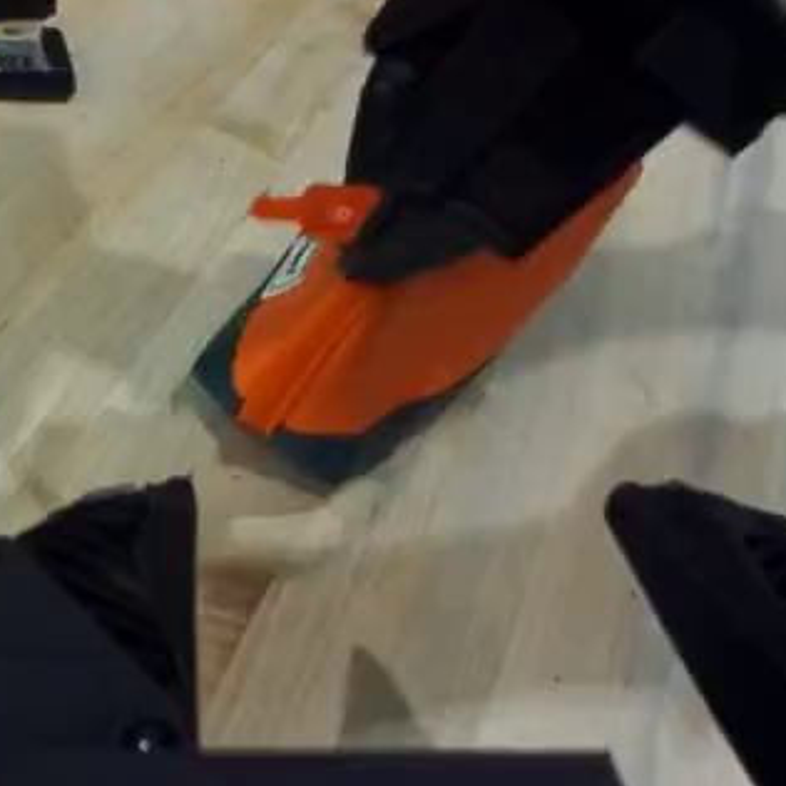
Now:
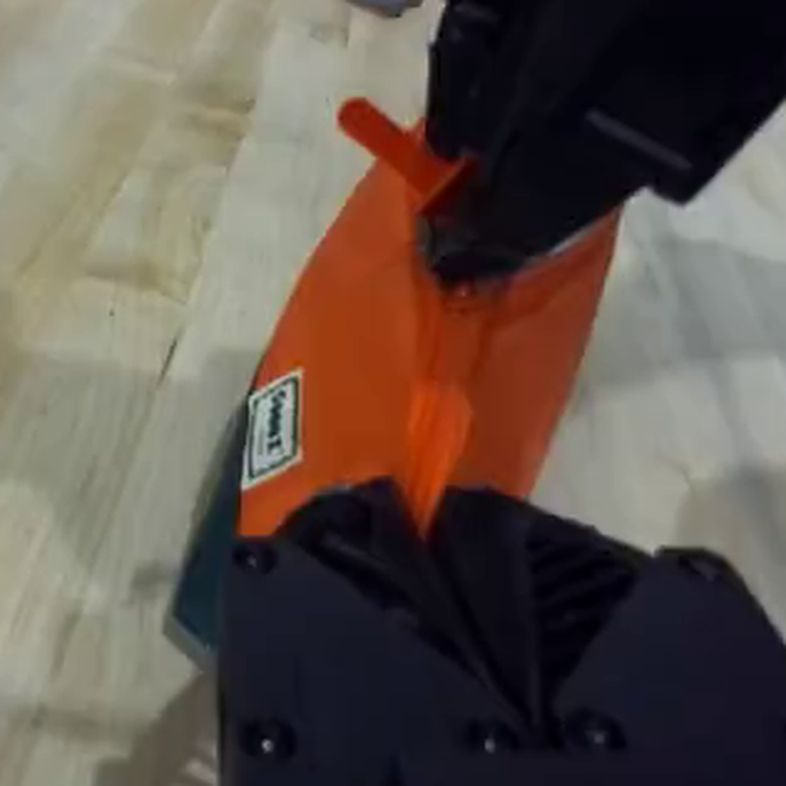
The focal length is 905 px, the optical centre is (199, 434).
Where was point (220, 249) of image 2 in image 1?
[328, 127]
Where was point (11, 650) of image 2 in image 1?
[82, 374]
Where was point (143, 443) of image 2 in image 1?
[213, 264]
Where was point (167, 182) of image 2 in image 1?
[305, 60]
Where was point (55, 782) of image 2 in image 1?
[88, 456]
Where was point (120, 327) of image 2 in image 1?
[225, 173]
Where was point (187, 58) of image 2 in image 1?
out of view
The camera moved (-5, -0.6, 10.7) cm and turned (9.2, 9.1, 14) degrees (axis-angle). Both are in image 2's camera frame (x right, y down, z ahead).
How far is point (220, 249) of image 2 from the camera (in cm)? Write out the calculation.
Same point in image 1: (328, 127)
Lens distortion: small
Corrected for the turn = (328, 127) rotated by (-9.2, -9.1, -14) degrees = (125, 278)
Parallax in x = 125 - 220 = -95 px
Pixels from centre = 125 - 199 = -74 px
Depth = (focal length · move right - pixels from centre · move ahead) / parallax = (905 · (-5) - (-74) · 10.7) / (-95) = (-4525 - (-791.8)) / (-95) = -3733.2 / (-95) = 39.3 cm
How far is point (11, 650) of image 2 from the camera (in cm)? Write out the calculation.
Same point in image 1: (82, 374)
Lens distortion: small
Corrected for the turn = (82, 374) rotated by (-9.2, -9.1, -14) degrees = (-62, 568)
Parallax in y = 568 - 650 = -82 px
Pixels from centre = 568 - 434 = 134 px
Depth = (focal length · move down - pixels from centre · move ahead) / parallax = (905 · (-0.6) - 134 · 10.7) / (-82) = (-543 - 1433.8) / (-82) = -1976.8 / (-82) = 24.1 cm
